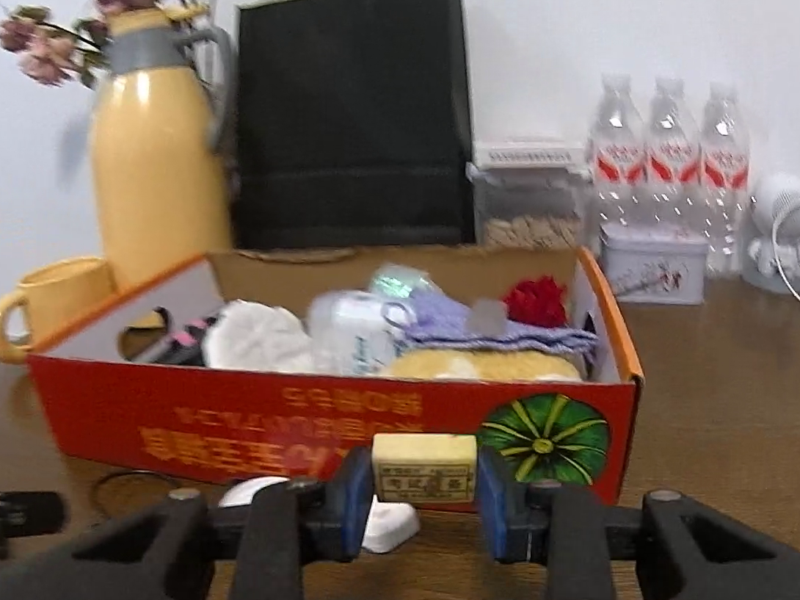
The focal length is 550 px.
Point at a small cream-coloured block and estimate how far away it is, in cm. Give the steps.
Pixel: (424, 465)
Edges: (424, 433), (424, 505)
Size in pixels = 505 - 433 = 72 px
True size ~ 1.8 cm
Distance = focal length * true size / size in pixels = 550 * 1.8 / 72 = 13.8 cm
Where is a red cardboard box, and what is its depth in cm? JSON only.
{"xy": [292, 424], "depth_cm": 23.5}
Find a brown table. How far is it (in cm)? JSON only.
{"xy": [791, 461], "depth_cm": 24.9}
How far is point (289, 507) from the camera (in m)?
0.087
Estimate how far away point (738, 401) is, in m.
0.316
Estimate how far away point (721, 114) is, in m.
0.512
